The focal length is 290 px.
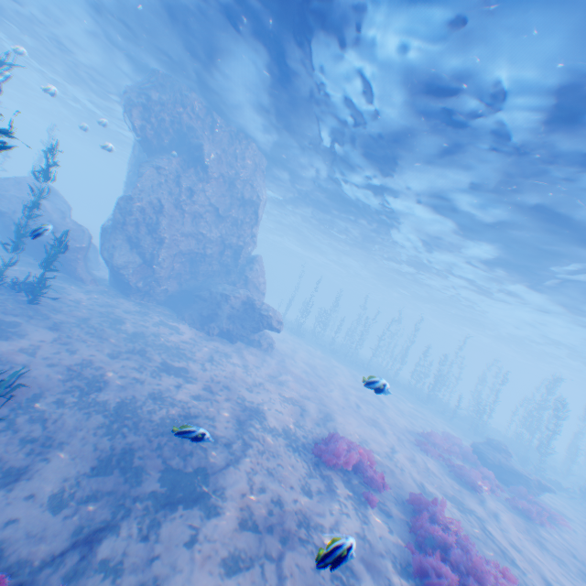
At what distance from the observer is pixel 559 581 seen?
9.17 meters

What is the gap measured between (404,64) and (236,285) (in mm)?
15609

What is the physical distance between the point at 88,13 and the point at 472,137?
1955 centimetres

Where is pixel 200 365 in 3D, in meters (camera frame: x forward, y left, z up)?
(12.38, 3.93, -3.07)

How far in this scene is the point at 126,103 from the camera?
16688 mm

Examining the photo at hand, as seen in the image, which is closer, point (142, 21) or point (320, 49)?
point (320, 49)

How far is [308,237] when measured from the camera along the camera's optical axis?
43.7 metres

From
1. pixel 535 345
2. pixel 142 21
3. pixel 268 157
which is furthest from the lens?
pixel 535 345

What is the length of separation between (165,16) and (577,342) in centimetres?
4328

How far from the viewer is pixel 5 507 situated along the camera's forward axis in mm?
4812

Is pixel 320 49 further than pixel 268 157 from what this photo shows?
No

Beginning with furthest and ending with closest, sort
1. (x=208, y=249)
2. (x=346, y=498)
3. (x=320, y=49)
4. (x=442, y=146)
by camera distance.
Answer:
1. (x=208, y=249)
2. (x=442, y=146)
3. (x=320, y=49)
4. (x=346, y=498)

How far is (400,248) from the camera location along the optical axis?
28.1 metres

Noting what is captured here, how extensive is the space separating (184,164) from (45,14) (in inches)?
449

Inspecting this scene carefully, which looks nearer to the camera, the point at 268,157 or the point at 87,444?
the point at 87,444

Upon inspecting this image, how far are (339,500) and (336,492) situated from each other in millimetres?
299

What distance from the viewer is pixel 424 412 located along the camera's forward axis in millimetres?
25734

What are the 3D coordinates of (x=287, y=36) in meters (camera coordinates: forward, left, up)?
(10.58, 0.21, 9.27)

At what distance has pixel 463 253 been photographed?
22.0 meters

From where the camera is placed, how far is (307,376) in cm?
1875

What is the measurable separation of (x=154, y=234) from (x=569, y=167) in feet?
62.0

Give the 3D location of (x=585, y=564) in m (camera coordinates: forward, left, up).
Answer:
(11.27, -11.25, -10.44)

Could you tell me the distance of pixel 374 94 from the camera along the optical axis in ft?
37.0
